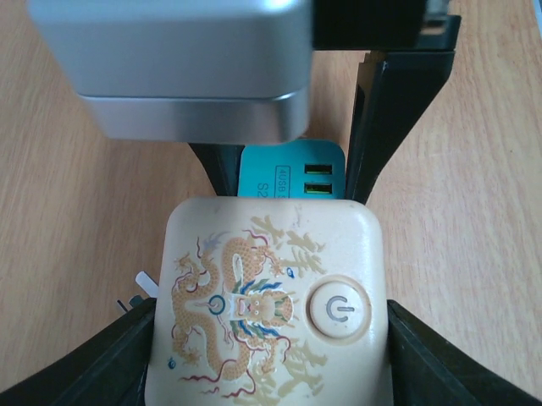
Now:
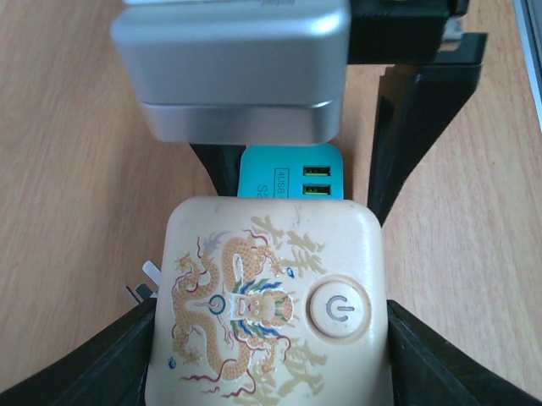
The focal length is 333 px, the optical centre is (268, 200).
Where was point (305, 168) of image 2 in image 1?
[306, 166]
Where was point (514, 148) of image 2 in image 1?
[533, 134]
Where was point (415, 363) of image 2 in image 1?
on the gripper
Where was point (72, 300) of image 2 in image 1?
[61, 315]
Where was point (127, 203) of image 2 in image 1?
[117, 208]
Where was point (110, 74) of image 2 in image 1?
hidden
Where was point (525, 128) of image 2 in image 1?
out of view
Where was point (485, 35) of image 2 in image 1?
moved
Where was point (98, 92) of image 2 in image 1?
hidden
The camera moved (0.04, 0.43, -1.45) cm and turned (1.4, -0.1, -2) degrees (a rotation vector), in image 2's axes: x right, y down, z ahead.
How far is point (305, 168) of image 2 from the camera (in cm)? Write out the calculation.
Match in image 1: (306, 166)
Lens distortion: small
With the camera's turn undone = (306, 166) rotated by (-1.4, 0.1, 2) degrees = (308, 176)
Disparity in y = 176 - 168 = 8 px, too small to triangulate
Depth by eye ~ 15.4 cm
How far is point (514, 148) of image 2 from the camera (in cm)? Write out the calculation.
Match in image 1: (533, 134)
Lens distortion: small
With the camera's turn undone = (533, 134) rotated by (-1.4, 0.1, 2) degrees = (535, 152)
Disparity in x = 535 - 514 = 21 px
Pixels from centre = 535 - 268 = 267 px
Depth = (focal length * move right - pixels from centre * move ahead) / disparity = (333 * 0.04 - 267 * (-1.45)) / 21 = (13.32 - (-387.15)) / 21 = 400.47 / 21 = 19.1 cm
